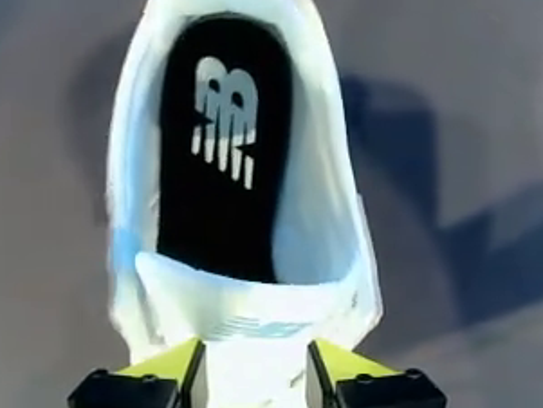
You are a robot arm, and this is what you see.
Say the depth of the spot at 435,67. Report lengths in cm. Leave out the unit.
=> 21.4
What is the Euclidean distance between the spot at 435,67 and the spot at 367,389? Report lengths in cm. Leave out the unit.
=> 20.2
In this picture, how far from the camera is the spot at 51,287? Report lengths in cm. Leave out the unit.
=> 22.2
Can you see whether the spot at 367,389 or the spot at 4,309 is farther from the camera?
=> spot at 4,309
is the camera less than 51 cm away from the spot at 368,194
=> yes
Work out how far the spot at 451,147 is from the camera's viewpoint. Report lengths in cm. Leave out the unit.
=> 22.4
